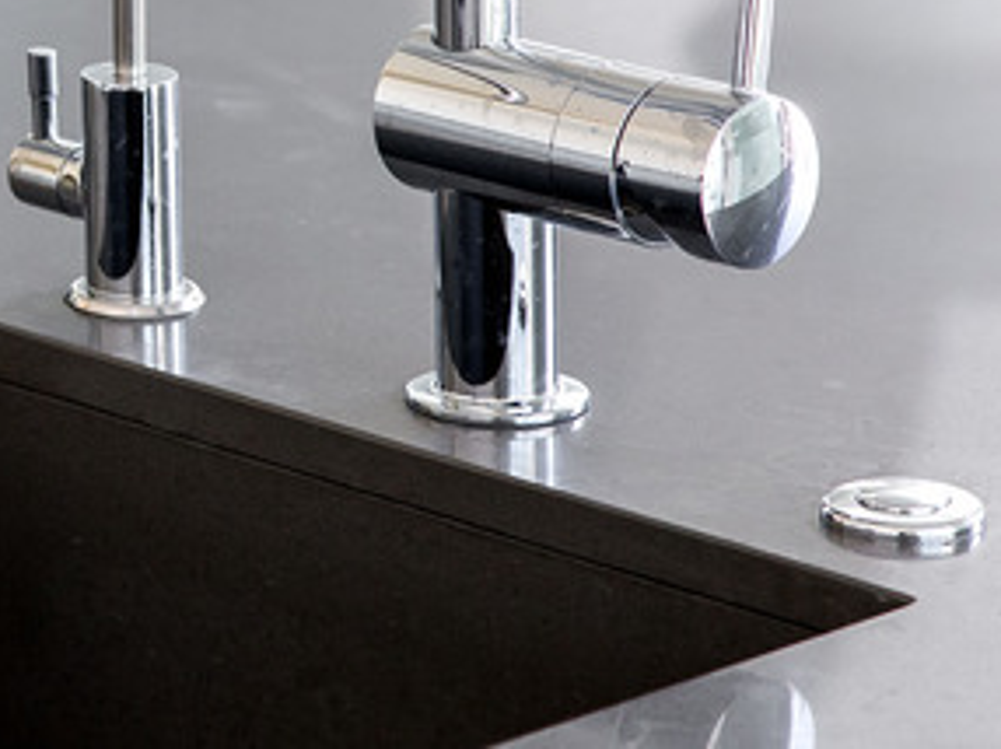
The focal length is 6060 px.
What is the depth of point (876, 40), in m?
2.235
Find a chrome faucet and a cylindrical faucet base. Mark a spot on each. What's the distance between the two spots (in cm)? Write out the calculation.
Chrome faucet: pixel (467, 61), depth ≈ 176.5 cm
Cylindrical faucet base: pixel (131, 197), depth ≈ 190.9 cm
Difference in the image plane ≈ 10.5 cm
Depth difference = 190.9 − 176.5 = 14.4 cm
Total distance = √(difference in the image plane² + depth difference²) = √(10.5² + 14.4²) = 17.8 cm
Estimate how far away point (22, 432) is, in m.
1.920
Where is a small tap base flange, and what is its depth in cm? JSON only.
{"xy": [495, 407], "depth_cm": 182.6}
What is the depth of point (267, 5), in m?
2.292
